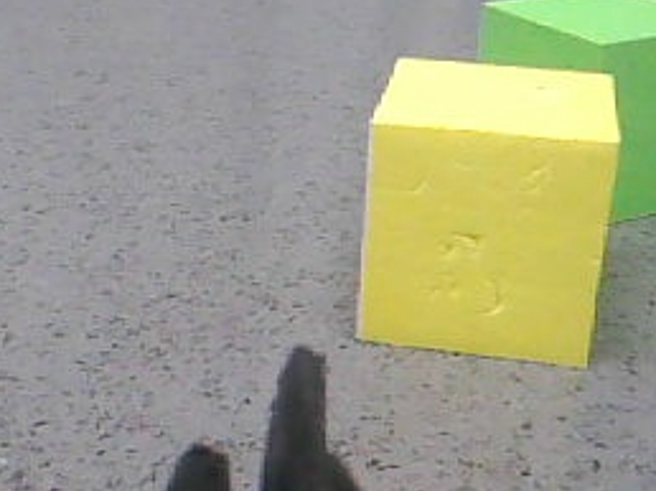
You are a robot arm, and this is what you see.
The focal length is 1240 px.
What distance separates the surface at column 588, row 108 from the camera?
(A) 9.0 in
(B) 12.7 in
B
From the surface at column 123, row 454, how far is the surface at column 212, row 8?
(A) 28.7 in
(B) 10.1 in
(C) 17.0 in
C
What's the range from the camera to the surface at column 24, row 248?
(A) 9.4 in
(B) 37.3 in
(C) 23.6 in
(D) 14.9 in
D
Which is the more distant of the surface at column 123, row 454 and the surface at column 212, row 8?
(A) the surface at column 123, row 454
(B) the surface at column 212, row 8
B
Can you tell how much farther the camera is from the surface at column 397, row 214 than from the surface at column 191, row 461?
(A) 76.3 in
(B) 7.7 in
(C) 16.6 in
(D) 35.6 in
B
Estimate how far the surface at column 191, row 461 lies from the surface at column 588, row 108 in the physical scene.
(A) 8.9 in
(B) 4.1 in
A
What's the depth of the surface at column 634, row 276 in this frame?
(A) 14.9 in
(B) 27.0 in
A
